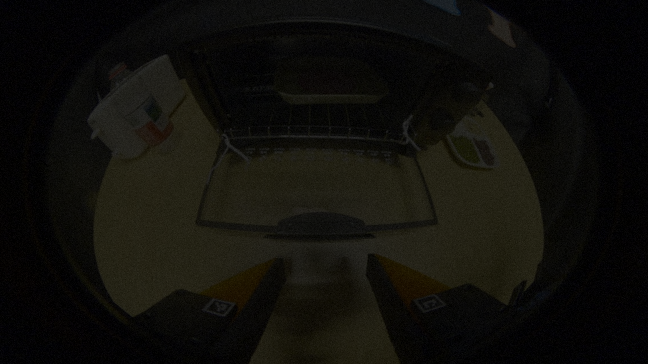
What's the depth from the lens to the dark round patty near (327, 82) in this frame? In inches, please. 8.7 inches
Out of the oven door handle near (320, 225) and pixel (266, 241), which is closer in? The oven door handle near (320, 225)
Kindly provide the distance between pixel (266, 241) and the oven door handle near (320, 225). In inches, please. 3.1 inches
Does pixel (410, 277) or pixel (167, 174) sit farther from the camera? Pixel (167, 174)
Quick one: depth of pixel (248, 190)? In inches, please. 9.2 inches
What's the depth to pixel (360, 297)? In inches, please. 6.9 inches
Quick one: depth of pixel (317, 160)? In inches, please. 10.3 inches
